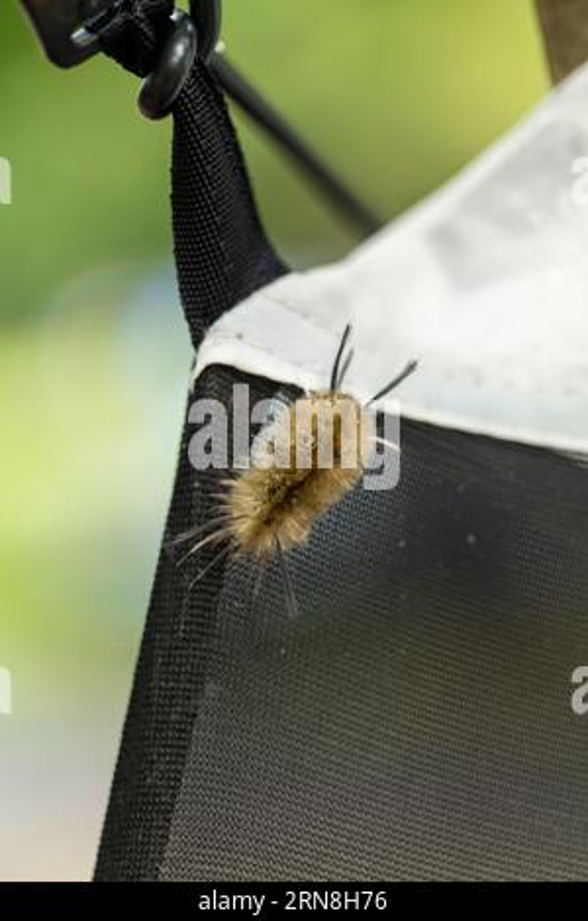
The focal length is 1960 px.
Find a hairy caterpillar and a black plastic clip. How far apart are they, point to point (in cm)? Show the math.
Hairy caterpillar: at (294, 473), depth ≈ 30.3 cm
Black plastic clip: at (171, 67), depth ≈ 28.5 cm
Difference across the image ≈ 6.2 cm
Depth difference = 30.3 − 28.5 = 1.8 cm
Total distance = √(difference across the image² + depth difference²) = √(6.2² + 1.8²) = 6.5 cm
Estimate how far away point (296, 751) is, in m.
0.30
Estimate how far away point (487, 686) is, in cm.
31.3
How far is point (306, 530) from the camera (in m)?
0.31
